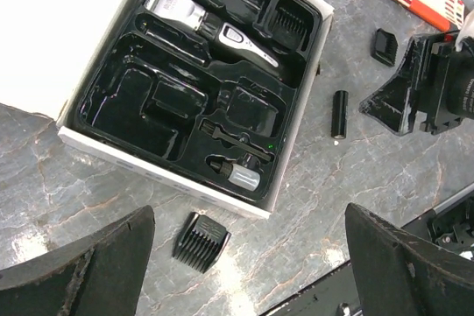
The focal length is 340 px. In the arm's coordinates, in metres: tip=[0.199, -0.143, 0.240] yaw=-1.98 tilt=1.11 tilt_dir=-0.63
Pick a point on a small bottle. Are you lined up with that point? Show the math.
Small bottle: at (246, 179)
Where the gripper would land, going straight down: (161, 221)
Error right in the image ≈ 0.073 m
Error up in the image ≈ 0.041 m
Image right, in the arm's axes = (cos(yaw), sin(yaw)) = (cos(-1.98), sin(-1.98)) = (-0.398, -0.917)
Image up, in the arm's axes = (-sin(yaw), cos(yaw)) = (0.917, -0.398)
Move = error right * image right + error up * image up = 0.073 * (-0.398, -0.917) + 0.041 * (0.917, -0.398) = (0.009, -0.083) m
Goal = tip + move = (0.199, -0.143) + (0.009, -0.083) = (0.208, -0.226) m
Distance to move = sqrt(0.009^2 + (-0.083)^2) = 0.083 m
Lined up (within 0.02 m)? 0.083 >= 0.02, so no
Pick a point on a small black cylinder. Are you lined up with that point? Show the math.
Small black cylinder: at (340, 97)
Where the gripper would land, going straight down: (161, 221)
Error right in the image ≈ 0.229 m
Error up in the image ≈ 0.168 m
Image right, in the arm's axes = (cos(yaw), sin(yaw)) = (cos(-1.98), sin(-1.98)) = (-0.398, -0.917)
Image up, in the arm's axes = (-sin(yaw), cos(yaw)) = (0.917, -0.398)
Move = error right * image right + error up * image up = 0.229 * (-0.398, -0.917) + 0.168 * (0.917, -0.398) = (0.063, -0.277) m
Goal = tip + move = (0.199, -0.143) + (0.063, -0.277) = (0.262, -0.420) m
Distance to move = sqrt(0.063^2 + (-0.277)^2) = 0.284 m
Lined up (within 0.02 m)? 0.284 >= 0.02, so no
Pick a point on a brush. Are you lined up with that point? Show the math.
Brush: at (208, 128)
Where the gripper would land, going straight down: (161, 221)
Error right in the image ≈ 0.032 m
Error up in the image ≈ 0.089 m
Image right, in the arm's axes = (cos(yaw), sin(yaw)) = (cos(-1.98), sin(-1.98)) = (-0.398, -0.917)
Image up, in the arm's axes = (-sin(yaw), cos(yaw)) = (0.917, -0.398)
Move = error right * image right + error up * image up = 0.032 * (-0.398, -0.917) + 0.089 * (0.917, -0.398) = (0.069, -0.065) m
Goal = tip + move = (0.199, -0.143) + (0.069, -0.065) = (0.268, -0.208) m
Distance to move = sqrt(0.069^2 + (-0.065)^2) = 0.095 m
Lined up (within 0.02 m)? 0.095 >= 0.02, so no
